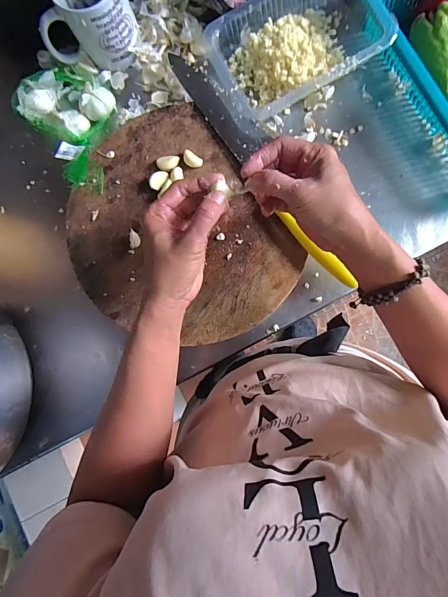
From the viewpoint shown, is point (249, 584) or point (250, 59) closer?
point (249, 584)

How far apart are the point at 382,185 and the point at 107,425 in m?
0.404

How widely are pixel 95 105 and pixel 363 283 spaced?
0.391 metres

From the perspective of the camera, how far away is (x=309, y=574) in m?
0.157

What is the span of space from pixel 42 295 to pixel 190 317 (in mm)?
208

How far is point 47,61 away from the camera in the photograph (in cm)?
45.4

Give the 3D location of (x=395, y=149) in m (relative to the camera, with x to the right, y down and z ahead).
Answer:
(0.215, -0.188, 0.413)

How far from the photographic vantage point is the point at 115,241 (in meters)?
0.419

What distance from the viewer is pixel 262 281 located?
0.398m

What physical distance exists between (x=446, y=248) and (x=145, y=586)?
136.7 centimetres

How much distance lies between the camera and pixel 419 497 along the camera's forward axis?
0.168 metres

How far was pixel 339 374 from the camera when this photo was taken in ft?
1.069

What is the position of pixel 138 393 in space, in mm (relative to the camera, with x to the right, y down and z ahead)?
(-73, 80, 305)

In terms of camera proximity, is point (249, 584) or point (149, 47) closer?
point (249, 584)

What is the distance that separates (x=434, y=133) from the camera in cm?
40.5

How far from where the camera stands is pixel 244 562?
0.164 metres

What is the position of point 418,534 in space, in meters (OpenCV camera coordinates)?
(0.086, 0.103, 0.156)

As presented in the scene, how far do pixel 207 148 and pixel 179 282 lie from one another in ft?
0.697

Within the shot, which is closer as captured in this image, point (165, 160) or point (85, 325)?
point (165, 160)

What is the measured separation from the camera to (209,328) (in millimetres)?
401

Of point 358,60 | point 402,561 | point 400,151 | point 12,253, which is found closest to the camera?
point 402,561

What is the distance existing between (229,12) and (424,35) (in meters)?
0.243

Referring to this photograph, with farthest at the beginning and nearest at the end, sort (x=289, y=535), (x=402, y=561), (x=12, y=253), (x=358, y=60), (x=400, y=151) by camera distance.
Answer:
(x=12, y=253)
(x=400, y=151)
(x=358, y=60)
(x=289, y=535)
(x=402, y=561)
